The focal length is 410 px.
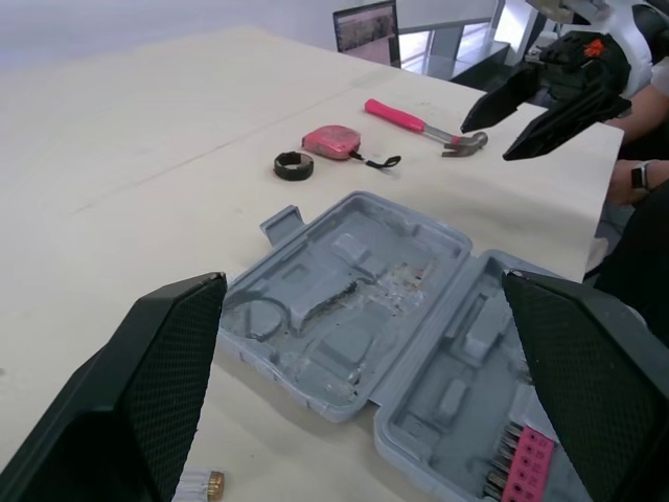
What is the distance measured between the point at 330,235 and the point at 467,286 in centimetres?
11.7

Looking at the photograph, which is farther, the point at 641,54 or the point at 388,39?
the point at 388,39

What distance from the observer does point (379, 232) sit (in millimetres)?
361

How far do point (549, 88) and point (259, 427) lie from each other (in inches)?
12.86

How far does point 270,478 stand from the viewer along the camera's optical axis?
0.211m

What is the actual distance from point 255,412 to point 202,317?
0.170m

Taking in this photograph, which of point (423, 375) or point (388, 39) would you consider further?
point (388, 39)

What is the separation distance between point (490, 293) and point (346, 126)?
335 mm

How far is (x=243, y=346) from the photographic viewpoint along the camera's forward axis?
0.813 feet

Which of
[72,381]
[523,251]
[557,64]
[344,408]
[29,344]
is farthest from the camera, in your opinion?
[523,251]

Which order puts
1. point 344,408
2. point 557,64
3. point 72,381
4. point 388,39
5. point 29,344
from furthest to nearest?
point 388,39 > point 557,64 > point 29,344 > point 344,408 > point 72,381

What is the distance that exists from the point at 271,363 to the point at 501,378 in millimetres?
142

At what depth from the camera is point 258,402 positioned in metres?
0.241

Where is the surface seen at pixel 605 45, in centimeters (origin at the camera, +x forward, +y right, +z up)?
(29.0, 19.3, 14.8)

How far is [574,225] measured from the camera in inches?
16.49

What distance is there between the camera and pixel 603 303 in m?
0.071

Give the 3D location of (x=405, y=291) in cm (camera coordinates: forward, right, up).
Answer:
(30.9, 5.3, -2.8)

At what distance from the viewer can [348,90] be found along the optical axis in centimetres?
66.4

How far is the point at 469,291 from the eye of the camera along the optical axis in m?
0.303

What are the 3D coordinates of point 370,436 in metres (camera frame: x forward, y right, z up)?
(0.230, 0.020, -0.102)

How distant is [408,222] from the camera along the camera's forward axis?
36.3 cm

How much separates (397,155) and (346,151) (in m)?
0.070

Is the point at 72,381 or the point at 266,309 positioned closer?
the point at 72,381
